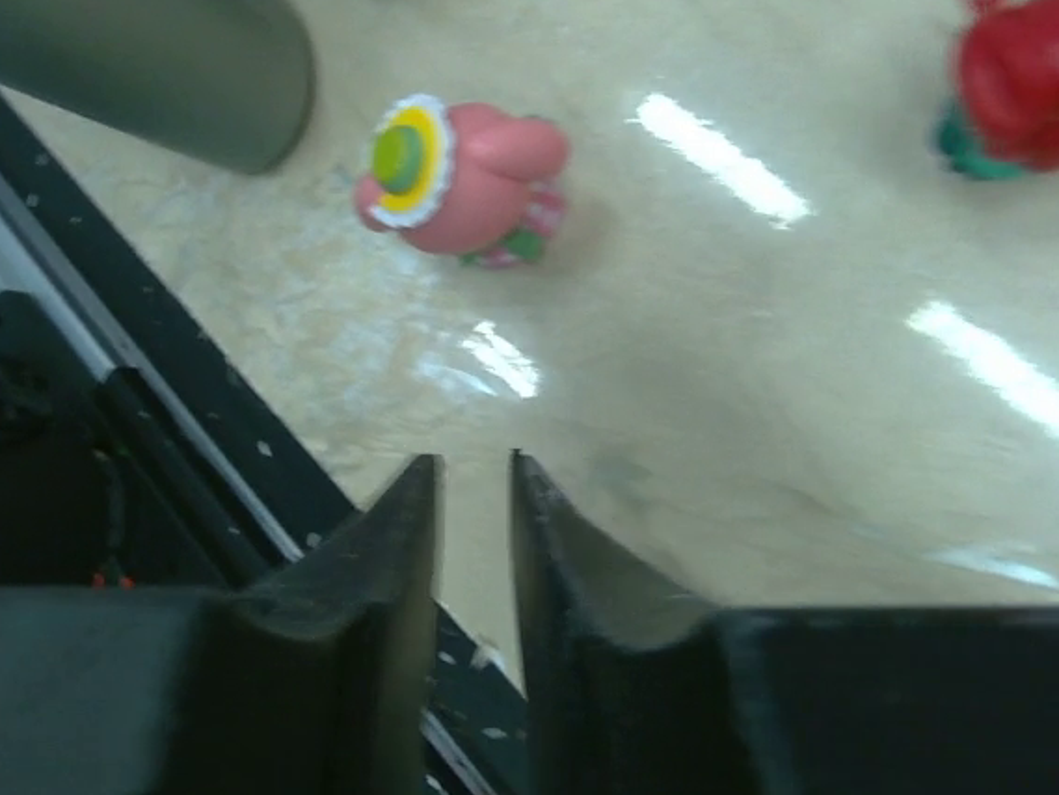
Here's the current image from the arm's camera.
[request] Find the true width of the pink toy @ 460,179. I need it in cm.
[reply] 3.7
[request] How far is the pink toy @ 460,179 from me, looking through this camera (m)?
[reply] 0.173
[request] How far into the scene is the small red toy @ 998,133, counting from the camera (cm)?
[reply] 13.8
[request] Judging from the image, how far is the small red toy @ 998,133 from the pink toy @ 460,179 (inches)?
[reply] 4.3
